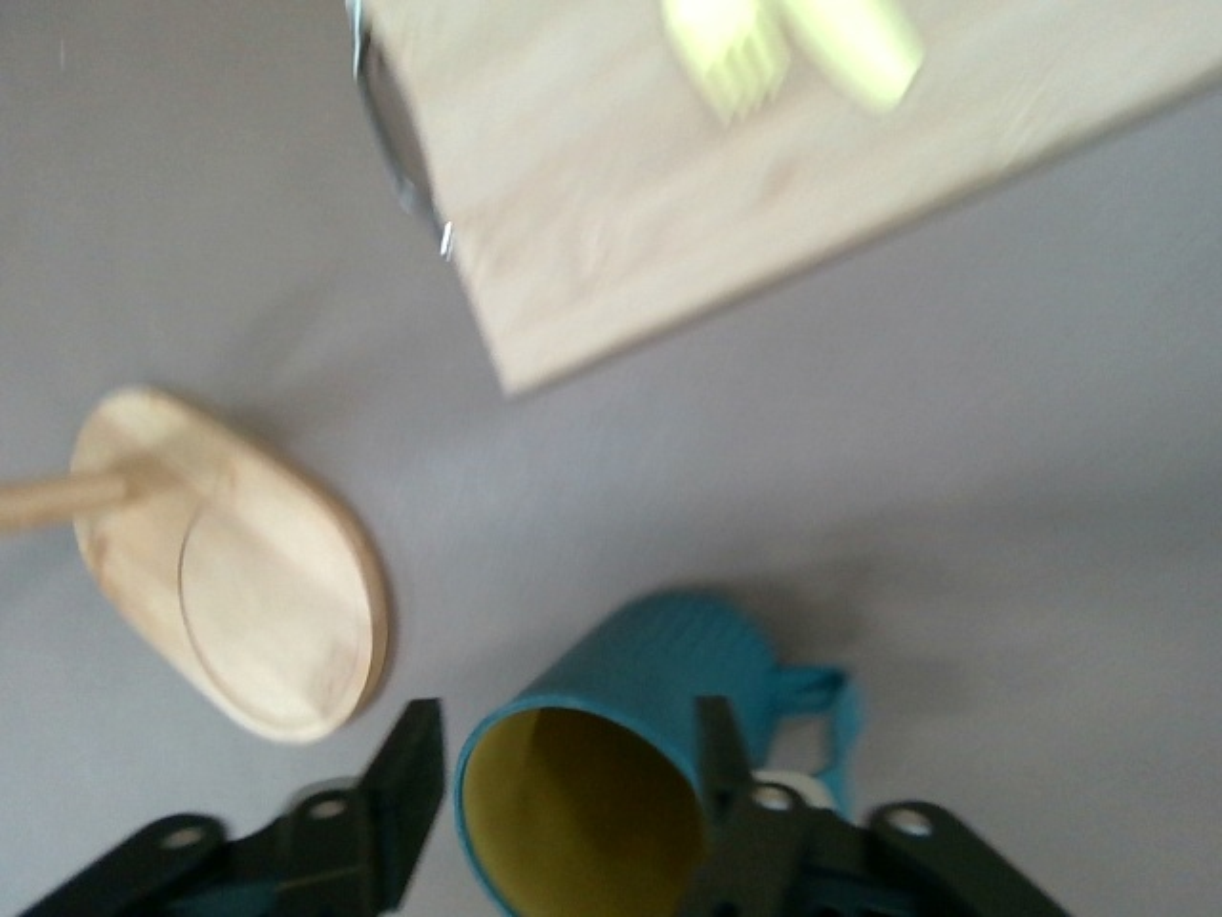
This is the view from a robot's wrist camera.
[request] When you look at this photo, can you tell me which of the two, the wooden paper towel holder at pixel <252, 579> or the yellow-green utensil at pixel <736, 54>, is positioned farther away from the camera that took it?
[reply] the wooden paper towel holder
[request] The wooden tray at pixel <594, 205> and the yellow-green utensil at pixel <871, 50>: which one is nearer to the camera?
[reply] Closer: the yellow-green utensil
